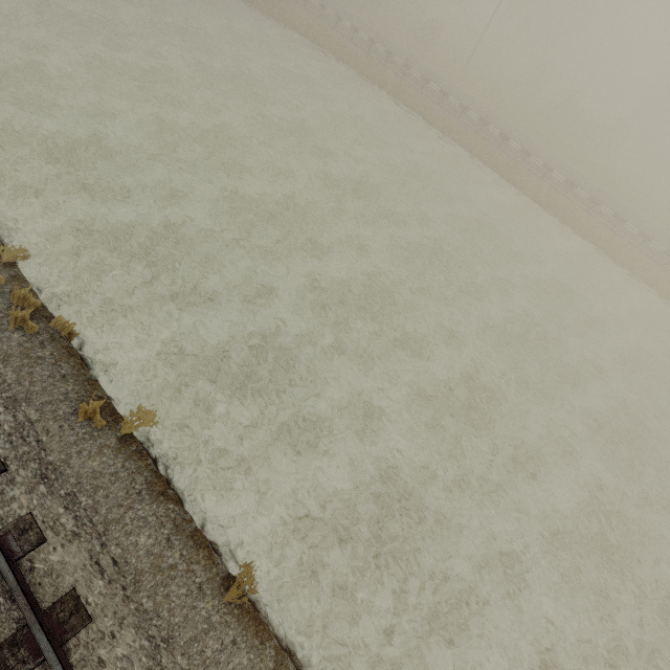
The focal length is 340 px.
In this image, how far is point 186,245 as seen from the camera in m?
11.4

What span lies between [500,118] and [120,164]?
3180cm

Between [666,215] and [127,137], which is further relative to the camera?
[666,215]

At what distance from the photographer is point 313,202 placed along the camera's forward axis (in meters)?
15.2

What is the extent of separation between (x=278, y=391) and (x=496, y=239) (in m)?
15.5

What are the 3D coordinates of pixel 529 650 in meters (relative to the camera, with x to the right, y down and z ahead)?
(4.52, 7.34, 7.79)

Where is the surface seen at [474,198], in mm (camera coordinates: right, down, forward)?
(8604, -8411, 20625)

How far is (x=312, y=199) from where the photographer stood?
15258 mm

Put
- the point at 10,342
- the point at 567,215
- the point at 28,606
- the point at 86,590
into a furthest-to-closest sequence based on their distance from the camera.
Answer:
the point at 567,215 → the point at 10,342 → the point at 86,590 → the point at 28,606

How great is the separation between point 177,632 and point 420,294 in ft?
40.2

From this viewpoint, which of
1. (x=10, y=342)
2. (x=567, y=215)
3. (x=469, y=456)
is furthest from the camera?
(x=567, y=215)

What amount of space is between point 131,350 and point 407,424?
8.06 metres

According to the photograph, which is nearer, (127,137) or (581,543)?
(581,543)

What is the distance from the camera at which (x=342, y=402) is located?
32.7 ft

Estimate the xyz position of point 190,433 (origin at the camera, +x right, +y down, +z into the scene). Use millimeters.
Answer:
(-3513, 2397, 8117)

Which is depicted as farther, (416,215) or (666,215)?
(666,215)

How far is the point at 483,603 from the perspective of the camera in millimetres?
8070

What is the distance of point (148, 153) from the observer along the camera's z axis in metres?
13.4

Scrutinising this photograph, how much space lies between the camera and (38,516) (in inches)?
215

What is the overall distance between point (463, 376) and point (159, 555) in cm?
1018

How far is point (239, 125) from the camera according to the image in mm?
16781
